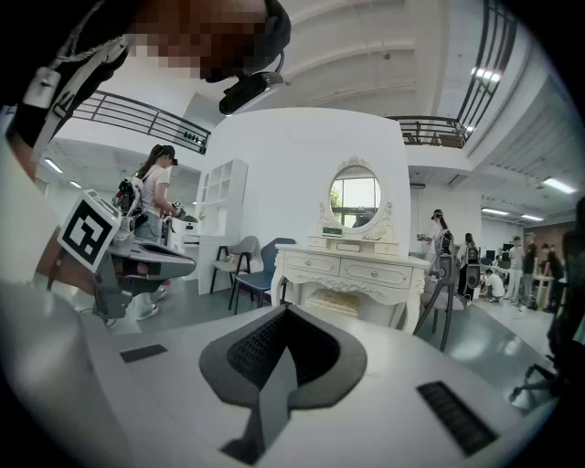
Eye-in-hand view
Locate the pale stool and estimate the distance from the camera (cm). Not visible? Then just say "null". (334, 304), 71.6 centimeters
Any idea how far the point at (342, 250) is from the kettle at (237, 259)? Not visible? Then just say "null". null
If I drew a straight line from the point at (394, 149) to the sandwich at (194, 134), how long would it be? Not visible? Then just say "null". null
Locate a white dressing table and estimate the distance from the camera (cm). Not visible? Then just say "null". (352, 268), 66.1 centimeters
